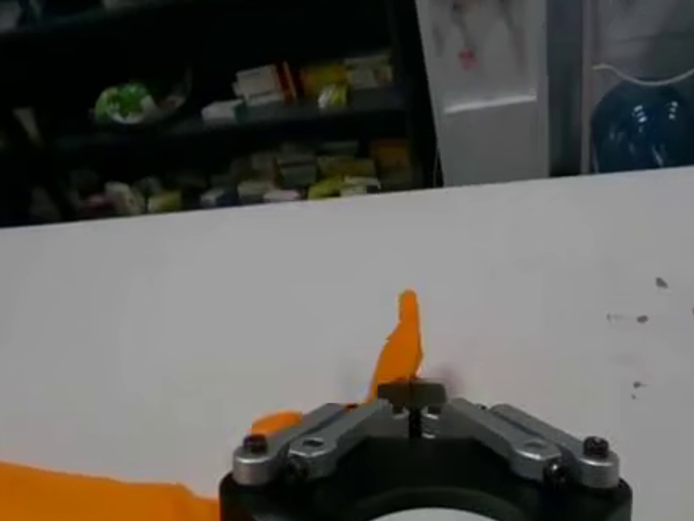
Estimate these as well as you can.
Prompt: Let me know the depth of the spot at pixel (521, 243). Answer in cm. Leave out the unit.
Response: 34.2

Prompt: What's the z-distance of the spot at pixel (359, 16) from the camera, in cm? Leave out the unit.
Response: 162.0

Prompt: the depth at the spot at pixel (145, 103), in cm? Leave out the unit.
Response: 169.0

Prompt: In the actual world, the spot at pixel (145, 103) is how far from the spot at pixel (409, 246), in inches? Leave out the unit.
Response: 61.4

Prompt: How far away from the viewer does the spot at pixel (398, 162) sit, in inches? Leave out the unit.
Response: 69.1

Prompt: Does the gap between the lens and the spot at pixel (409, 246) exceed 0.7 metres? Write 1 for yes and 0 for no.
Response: 0

